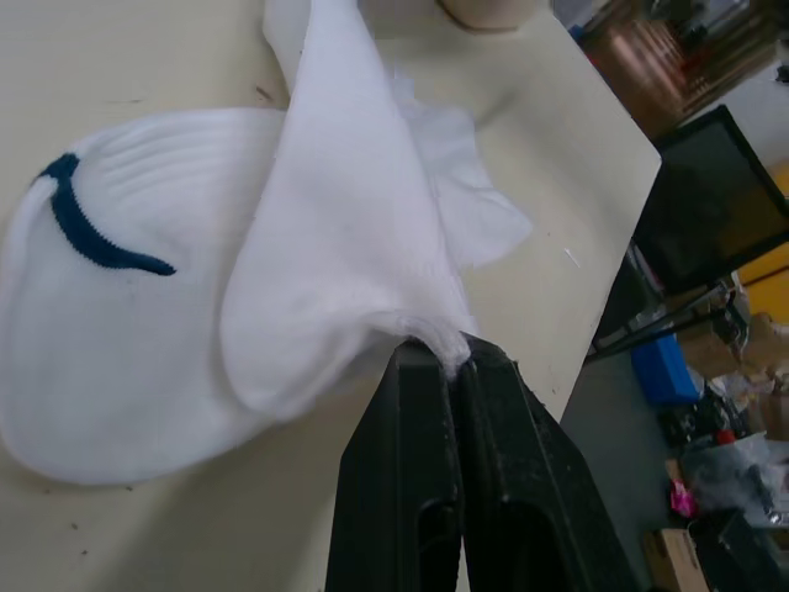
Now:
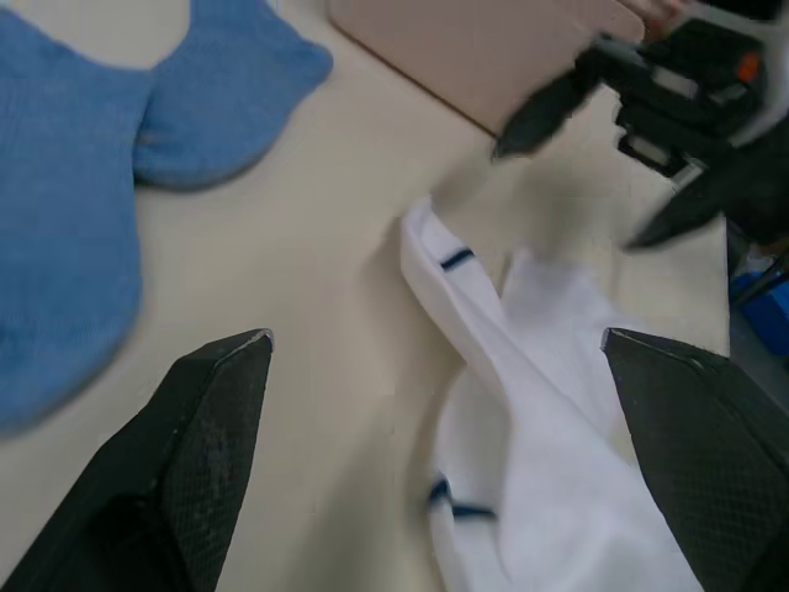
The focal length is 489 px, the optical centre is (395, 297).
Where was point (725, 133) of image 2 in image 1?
out of view
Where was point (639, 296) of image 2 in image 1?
[530, 211]
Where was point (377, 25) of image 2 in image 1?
out of view
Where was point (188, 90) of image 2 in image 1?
out of view
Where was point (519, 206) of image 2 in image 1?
[429, 69]
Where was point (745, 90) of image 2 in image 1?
out of view
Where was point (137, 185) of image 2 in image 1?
out of view
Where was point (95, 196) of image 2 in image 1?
out of view
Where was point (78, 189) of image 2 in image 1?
out of view
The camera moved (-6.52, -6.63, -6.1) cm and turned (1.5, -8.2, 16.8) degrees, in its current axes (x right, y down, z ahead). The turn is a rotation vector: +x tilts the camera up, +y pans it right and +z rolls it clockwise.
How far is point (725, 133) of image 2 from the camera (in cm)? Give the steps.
Match in image 1: out of view, so can't triangulate
Depth by eye ≈ 20.1 cm
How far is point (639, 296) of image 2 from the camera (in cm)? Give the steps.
Match in image 1: (530, 211)
Lens distortion: small
With the camera's turn undone = (530, 211) rotated by (-1.5, 8.2, -16.8) degrees = (576, 173)
Shift in y = 173 − 296 = -123 px
Pixels from centre = 173 − 297 = -124 px
Depth = (focal length × move down − pixels from centre × move ahead) ÷ shift = (489 × (-6.63) − (-124) × (-6.1)) ÷ (-123) = (-3242.07 − 756.4) ÷ (-123) = -3998.47 ÷ (-123) = 32.5 cm
